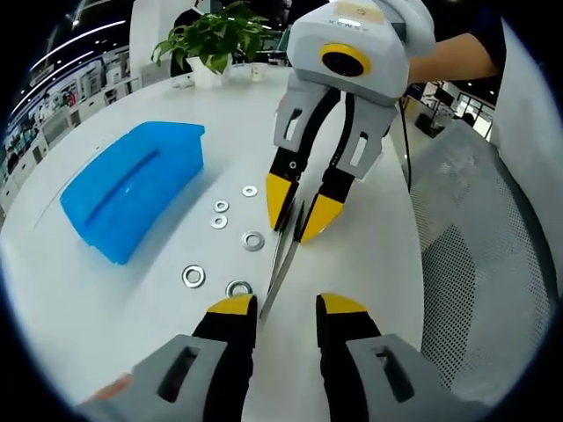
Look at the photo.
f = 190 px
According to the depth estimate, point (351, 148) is 12 centimetres from the camera.
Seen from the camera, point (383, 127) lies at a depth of 11 centimetres.
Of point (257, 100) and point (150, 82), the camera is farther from point (150, 82).
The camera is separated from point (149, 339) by 8 centimetres.
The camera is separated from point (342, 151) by 12 centimetres.
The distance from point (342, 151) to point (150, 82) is 266 centimetres.
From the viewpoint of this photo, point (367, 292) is 14 centimetres away.
